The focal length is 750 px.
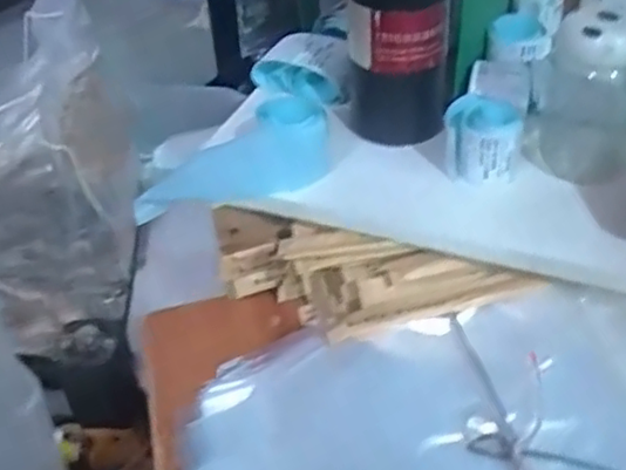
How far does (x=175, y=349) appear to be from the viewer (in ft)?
2.320

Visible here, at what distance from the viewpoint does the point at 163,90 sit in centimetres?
127.6

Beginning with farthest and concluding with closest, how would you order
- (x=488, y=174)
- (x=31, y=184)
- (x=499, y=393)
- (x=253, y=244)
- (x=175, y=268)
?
(x=175, y=268)
(x=31, y=184)
(x=253, y=244)
(x=488, y=174)
(x=499, y=393)

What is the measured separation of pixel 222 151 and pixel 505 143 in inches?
9.00

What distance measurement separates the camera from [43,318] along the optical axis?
108.5 centimetres

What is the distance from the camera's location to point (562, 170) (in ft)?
1.952

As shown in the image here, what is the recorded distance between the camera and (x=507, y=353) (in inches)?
21.21

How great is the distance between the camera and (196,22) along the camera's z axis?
209.1 cm

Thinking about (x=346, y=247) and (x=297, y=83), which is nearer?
(x=346, y=247)

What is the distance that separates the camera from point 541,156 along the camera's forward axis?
1.987 feet

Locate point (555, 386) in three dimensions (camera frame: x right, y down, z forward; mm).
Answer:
(168, 105, 517)

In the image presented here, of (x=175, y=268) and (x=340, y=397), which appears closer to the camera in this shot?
(x=340, y=397)

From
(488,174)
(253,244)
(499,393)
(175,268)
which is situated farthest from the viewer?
(175,268)

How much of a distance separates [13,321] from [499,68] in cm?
75.9

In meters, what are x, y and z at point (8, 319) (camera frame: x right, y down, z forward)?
(-0.415, 0.115, 1.073)

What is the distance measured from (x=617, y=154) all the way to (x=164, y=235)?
0.590 meters

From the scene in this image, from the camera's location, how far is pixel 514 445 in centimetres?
48.6

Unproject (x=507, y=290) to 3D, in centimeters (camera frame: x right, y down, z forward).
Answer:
(14.9, 4.2, 57.2)

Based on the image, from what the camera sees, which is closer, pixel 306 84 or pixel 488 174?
pixel 488 174

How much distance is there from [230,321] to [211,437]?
153 mm

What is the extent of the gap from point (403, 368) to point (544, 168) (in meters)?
0.202

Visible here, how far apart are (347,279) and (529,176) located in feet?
0.552

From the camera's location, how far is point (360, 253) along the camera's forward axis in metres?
0.595
